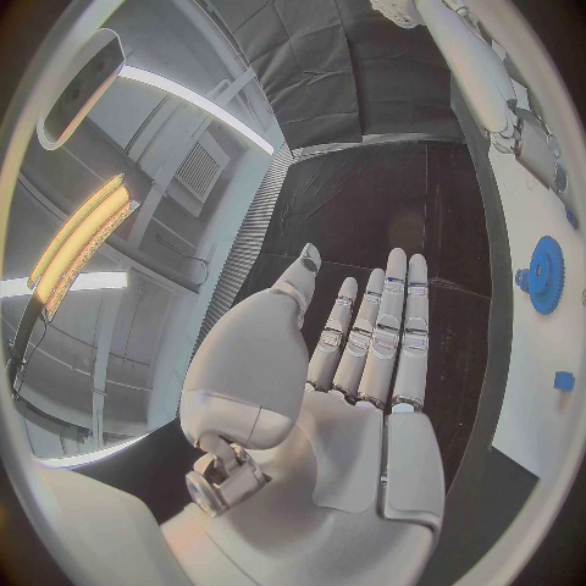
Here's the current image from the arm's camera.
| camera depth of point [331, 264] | 0.892 m |
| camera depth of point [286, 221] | 1.213 m |
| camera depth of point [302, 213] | 1.131 m |
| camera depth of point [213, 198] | 2.123 m |
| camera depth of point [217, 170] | 2.035 m |
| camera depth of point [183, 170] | 1.703 m |
